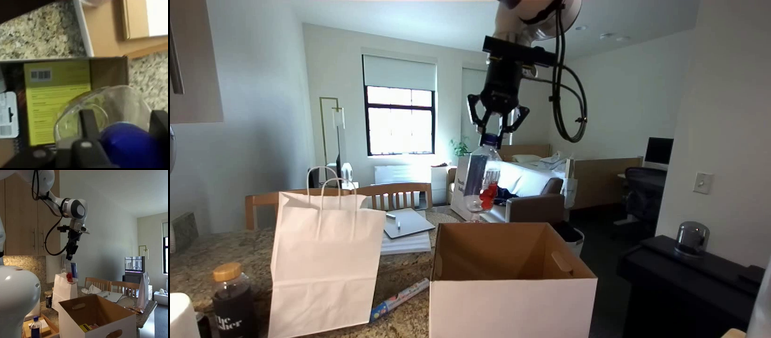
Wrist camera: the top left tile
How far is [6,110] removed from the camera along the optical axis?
26.25 inches

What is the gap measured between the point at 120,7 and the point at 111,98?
56.9cm

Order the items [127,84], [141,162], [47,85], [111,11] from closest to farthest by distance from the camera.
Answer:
[141,162], [127,84], [47,85], [111,11]

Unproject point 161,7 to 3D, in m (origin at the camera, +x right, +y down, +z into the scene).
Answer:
(0.171, -0.171, 0.737)

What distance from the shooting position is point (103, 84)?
0.601 meters

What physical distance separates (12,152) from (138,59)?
14.24 inches

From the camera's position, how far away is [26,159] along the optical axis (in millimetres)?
114

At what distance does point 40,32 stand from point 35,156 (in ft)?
2.001

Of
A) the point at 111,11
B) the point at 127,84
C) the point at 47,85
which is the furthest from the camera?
the point at 111,11

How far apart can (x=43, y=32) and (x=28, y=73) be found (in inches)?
4.14

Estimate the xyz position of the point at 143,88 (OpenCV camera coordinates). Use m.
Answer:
(0.142, 0.012, 0.774)

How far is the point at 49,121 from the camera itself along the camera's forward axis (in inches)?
26.59

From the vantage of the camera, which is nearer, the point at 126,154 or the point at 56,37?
the point at 126,154

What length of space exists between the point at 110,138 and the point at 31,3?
4.777 feet

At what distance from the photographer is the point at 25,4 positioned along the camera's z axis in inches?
59.90

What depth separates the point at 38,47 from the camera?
70.5 cm

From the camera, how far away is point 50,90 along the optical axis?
67.2cm

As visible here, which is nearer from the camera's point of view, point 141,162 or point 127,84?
point 141,162

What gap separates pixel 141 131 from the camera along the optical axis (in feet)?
0.522

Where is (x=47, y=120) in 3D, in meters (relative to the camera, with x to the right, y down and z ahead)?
(-0.078, 0.078, 0.675)

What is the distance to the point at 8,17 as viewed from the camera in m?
1.514

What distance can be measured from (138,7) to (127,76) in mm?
294
